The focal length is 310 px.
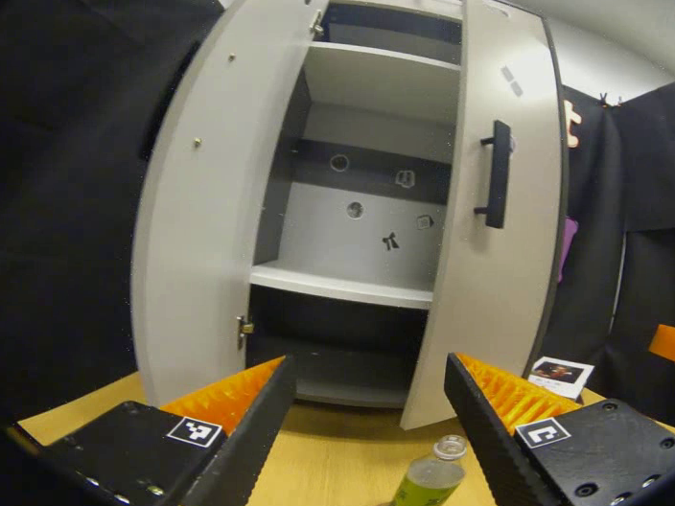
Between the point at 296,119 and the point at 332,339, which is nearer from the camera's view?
the point at 296,119

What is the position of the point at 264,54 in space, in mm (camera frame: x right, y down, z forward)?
(-87, -237, 257)

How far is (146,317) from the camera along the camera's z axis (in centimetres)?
18.1

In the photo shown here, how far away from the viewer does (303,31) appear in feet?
1.135

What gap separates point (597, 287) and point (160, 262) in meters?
1.306

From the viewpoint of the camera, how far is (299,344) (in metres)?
0.635

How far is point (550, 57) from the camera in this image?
0.357 m

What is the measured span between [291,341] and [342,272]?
0.694 feet

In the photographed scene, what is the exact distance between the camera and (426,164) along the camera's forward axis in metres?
0.648

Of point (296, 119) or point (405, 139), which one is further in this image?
point (405, 139)

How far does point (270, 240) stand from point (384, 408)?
460 millimetres

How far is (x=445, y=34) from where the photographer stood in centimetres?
44.8

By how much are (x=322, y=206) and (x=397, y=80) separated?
1.130 ft

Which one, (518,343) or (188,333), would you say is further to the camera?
(518,343)

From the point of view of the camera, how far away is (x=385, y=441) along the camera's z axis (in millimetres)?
458

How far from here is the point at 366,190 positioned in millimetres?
665

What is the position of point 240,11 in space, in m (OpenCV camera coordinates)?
(-0.093, -0.225, 0.170)

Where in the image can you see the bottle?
[426,486]
